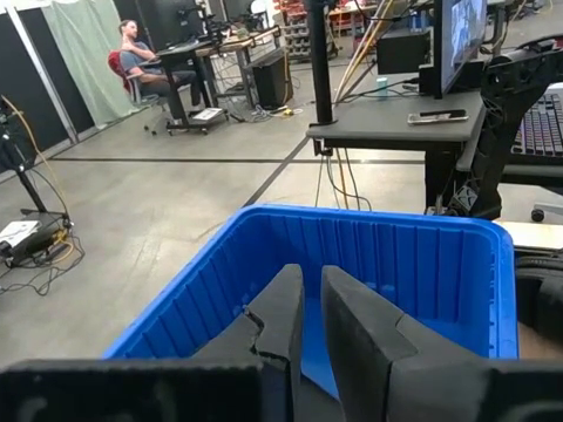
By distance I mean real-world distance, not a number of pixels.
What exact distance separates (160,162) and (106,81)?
2.18 metres

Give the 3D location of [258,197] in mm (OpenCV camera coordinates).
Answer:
(-184, -106, 3032)

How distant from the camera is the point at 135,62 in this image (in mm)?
4730

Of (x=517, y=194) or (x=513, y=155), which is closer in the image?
(x=513, y=155)

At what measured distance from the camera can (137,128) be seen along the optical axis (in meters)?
5.42

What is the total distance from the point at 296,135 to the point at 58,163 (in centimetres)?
310.0

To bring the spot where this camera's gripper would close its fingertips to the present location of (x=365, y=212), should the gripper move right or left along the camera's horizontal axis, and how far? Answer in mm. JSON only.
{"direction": "right", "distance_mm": 128}

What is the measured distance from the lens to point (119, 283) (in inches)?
95.13

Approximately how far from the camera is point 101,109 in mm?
5492

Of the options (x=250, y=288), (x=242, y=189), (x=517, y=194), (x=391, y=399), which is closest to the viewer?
(x=391, y=399)

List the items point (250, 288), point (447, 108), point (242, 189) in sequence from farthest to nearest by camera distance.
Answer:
point (242, 189)
point (447, 108)
point (250, 288)

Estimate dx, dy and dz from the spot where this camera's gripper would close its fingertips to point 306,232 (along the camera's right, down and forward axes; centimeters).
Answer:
(3.6, 1.9, 56.8)

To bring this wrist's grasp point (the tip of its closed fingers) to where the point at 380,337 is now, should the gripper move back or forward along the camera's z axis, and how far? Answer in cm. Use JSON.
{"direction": "back", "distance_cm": 4.5}

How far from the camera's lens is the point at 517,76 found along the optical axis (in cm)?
47.3

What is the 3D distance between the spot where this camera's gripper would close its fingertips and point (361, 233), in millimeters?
533

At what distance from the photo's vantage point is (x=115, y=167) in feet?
13.93

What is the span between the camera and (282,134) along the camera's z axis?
13.519ft

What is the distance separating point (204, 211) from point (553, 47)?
2.73 m

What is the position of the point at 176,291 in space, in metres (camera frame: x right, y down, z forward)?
(-0.152, 0.117, 0.547)

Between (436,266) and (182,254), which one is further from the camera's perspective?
(182,254)

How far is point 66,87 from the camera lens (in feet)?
16.88

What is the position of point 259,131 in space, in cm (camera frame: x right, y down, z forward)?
(-25.0, -89.8, 433.3)

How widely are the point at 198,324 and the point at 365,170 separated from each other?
2709 mm

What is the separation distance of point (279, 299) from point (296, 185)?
299.2 centimetres

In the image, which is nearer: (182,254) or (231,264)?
(231,264)

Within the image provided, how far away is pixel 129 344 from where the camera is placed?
473 millimetres

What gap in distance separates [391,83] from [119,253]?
2.20 metres
